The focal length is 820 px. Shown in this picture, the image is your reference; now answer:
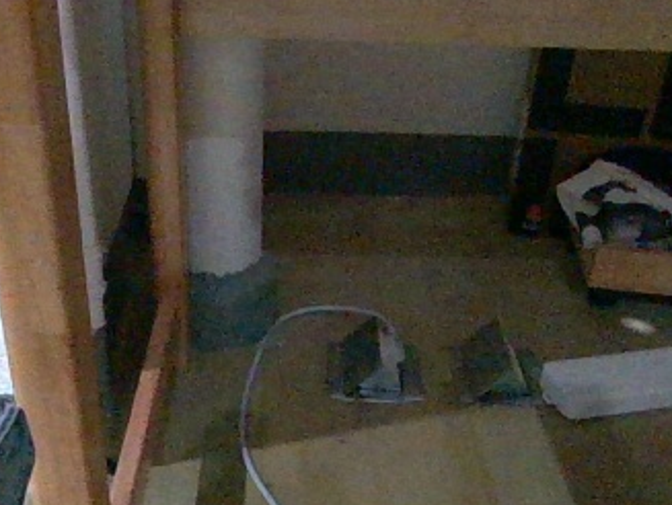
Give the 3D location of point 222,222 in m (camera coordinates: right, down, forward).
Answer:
(-0.131, -0.034, 0.943)

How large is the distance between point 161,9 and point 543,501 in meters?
0.61

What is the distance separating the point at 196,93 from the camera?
862 millimetres

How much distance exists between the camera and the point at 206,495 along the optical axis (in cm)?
81.7

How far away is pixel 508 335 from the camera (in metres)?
1.02

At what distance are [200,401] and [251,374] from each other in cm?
6.9

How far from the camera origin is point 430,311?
1.06 metres

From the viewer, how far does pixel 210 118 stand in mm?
884

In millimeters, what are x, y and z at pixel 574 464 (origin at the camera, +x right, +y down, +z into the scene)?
(249, 223, 869)

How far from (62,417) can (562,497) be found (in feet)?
1.83

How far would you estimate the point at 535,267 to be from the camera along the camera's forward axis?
1.14 metres

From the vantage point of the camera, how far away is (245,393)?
937 mm

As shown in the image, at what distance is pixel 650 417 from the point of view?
930 millimetres

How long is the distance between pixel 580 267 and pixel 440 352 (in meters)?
0.27

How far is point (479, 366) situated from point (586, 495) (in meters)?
0.19

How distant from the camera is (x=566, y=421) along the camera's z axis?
922 mm

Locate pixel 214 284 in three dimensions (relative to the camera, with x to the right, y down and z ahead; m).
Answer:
(-0.146, 0.038, 0.978)

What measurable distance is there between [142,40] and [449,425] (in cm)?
51.7

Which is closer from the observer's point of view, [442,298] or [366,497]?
[366,497]
